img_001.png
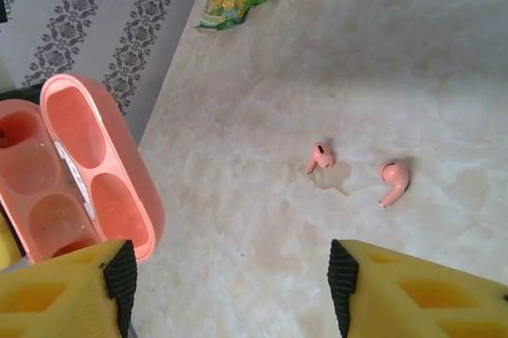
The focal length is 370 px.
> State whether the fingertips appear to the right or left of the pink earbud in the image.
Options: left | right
left
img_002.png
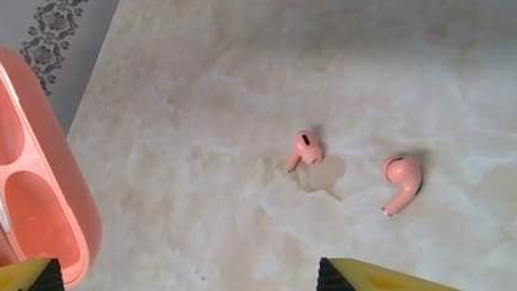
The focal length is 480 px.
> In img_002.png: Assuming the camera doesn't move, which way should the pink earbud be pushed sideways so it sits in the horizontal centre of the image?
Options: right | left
left
